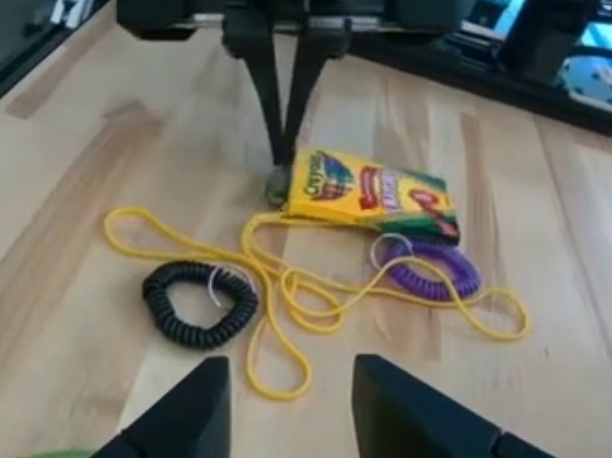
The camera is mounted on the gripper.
### Does the black coil at [190, 336] have a width larger than 2.5 centimeters? (yes/no)
Yes

### Can you tell me which is farther away, the black coil at [190, 336] or the yellow-and-green crayon box at [355, 191]?
The yellow-and-green crayon box

### depth of the purple coil at [438, 253]
34.7 centimeters

